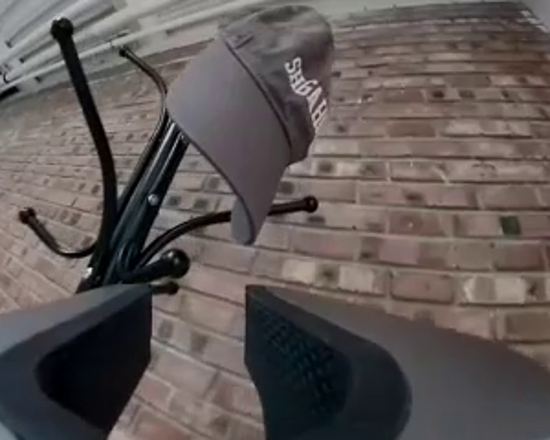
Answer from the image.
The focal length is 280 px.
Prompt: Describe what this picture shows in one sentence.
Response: A grey cap with white lettering hangs on a black coat stand in front of a brick wall, with a gripper's two jaws in the foreground.

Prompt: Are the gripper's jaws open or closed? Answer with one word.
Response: Open

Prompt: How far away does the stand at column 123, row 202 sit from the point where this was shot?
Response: around 11.8 inches

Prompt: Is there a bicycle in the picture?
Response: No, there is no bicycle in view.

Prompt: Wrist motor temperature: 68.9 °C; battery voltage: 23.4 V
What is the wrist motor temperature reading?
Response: 68.9 °C

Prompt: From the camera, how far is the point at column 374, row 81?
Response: around 30.7 inches

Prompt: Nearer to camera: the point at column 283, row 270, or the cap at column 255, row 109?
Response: the cap at column 255, row 109

